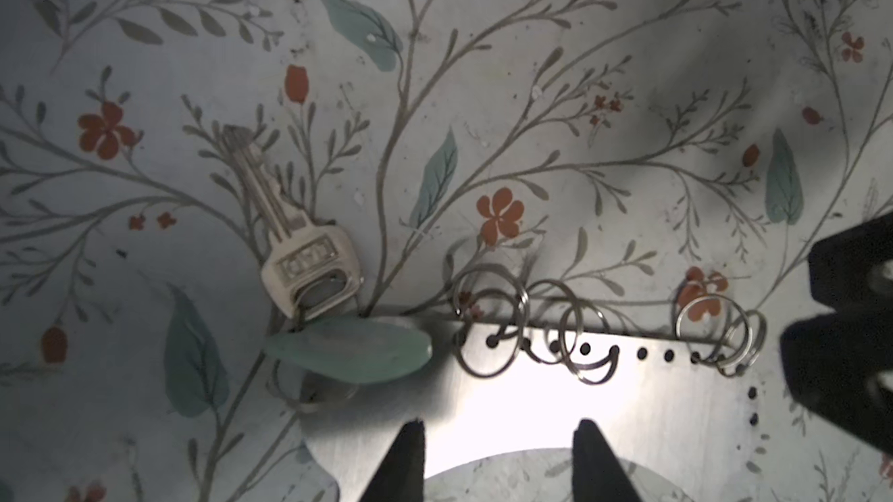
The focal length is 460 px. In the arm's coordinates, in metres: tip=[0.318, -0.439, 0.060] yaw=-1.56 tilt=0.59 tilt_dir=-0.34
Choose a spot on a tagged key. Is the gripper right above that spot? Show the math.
Tagged key: pixel (298, 240)
Where the gripper would land: (459, 383)
Offset right in the image ≈ -0.045 m
Offset up in the image ≈ 0.040 m
Image right, in the arm's axes = (cos(yaw), sin(yaw)) = (cos(-1.56), sin(-1.56)) = (0.011, -1.000)
Image up, in the arm's axes = (-sin(yaw), cos(yaw)) = (1.000, 0.011)
Move = offset right * image right + offset up * image up = -0.045 * (0.011, -1.000) + 0.040 * (1.000, 0.011) = (0.040, 0.045) m
New position = tip + move = (0.318, -0.439) + (0.040, 0.045) = (0.358, -0.394) m
Distance to move = sqrt(0.040^2 + 0.045^2) = 0.060 m
Lined up (within 0.02 m)? 0.060 >= 0.02, so no
